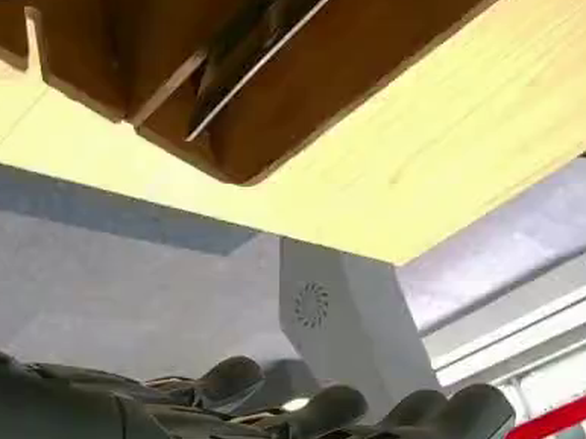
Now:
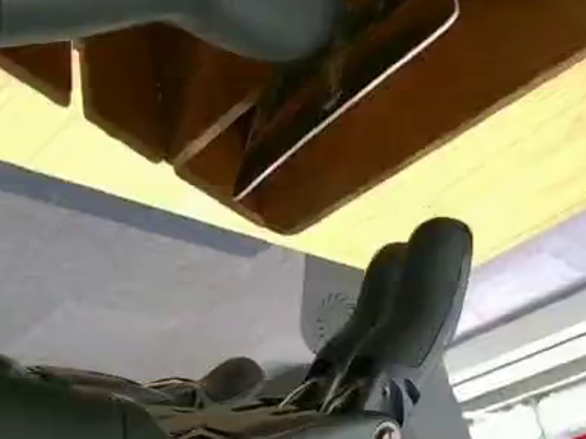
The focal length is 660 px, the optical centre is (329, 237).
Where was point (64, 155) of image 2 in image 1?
[26, 148]
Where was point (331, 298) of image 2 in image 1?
[308, 288]
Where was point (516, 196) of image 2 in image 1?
[479, 165]
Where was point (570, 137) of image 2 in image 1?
[525, 102]
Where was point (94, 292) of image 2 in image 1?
[70, 301]
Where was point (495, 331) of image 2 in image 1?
[474, 314]
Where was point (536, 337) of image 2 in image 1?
[514, 317]
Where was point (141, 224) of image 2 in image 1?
[114, 228]
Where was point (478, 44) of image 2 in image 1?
out of view
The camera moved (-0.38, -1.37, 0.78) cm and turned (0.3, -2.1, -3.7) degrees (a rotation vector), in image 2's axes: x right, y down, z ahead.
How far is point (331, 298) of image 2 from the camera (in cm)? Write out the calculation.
In image 1: (308, 288)
Lens distortion: small
Corrected for the turn = (308, 288) rotated by (-0.3, 2.1, 3.7) degrees = (329, 291)
Shift in y = 291 − 298 = -7 px, too small to triangulate
Depth ≈ 141.6 cm
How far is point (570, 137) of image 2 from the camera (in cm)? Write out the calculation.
In image 1: (525, 102)
Lens distortion: small
Corrected for the turn = (525, 102) rotated by (-0.3, 2.1, 3.7) degrees = (560, 118)
Shift in y = 118 − 137 = -19 px
Pixels from centre = 118 − 237 = -119 px
Depth = (focal length × move down − pixels from centre × move ahead) ÷ shift = (660 × (-1.37) − (-119) × 0.78) ÷ (-19) = (-904.2 − (-92.82)) ÷ (-19) = -811.38 ÷ (-19) = 42.7 cm
